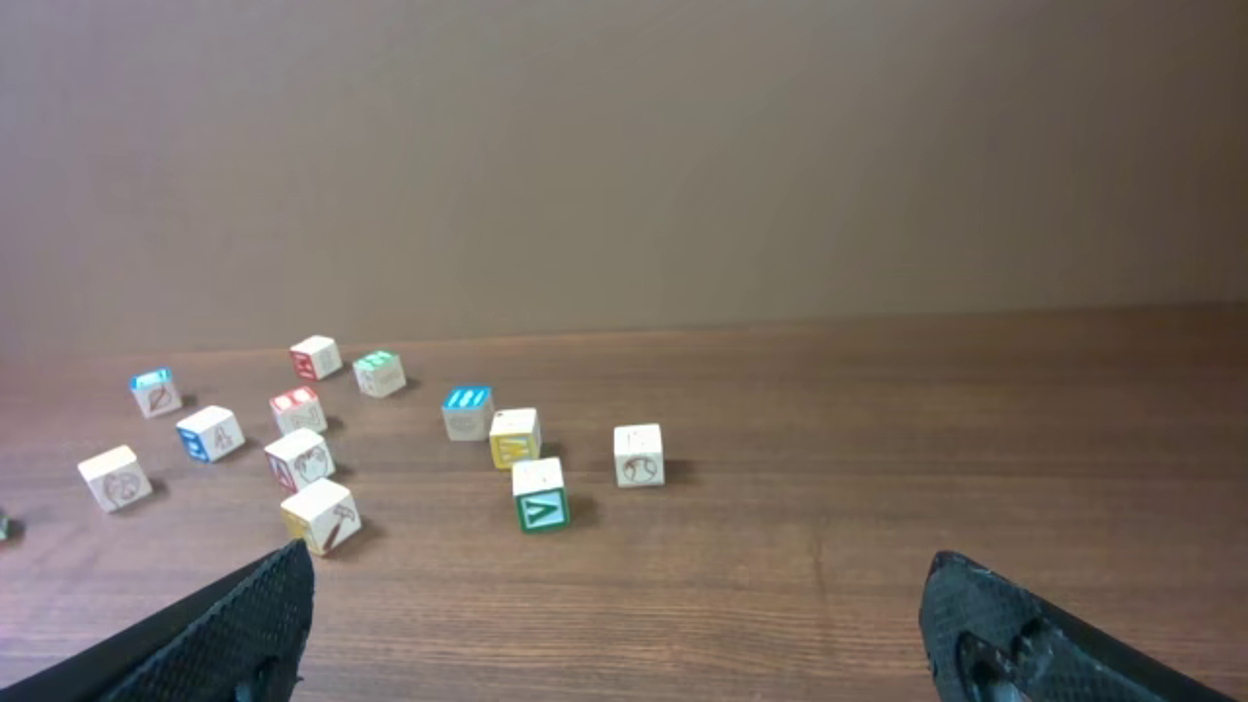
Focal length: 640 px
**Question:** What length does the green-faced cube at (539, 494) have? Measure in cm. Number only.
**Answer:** 4.1

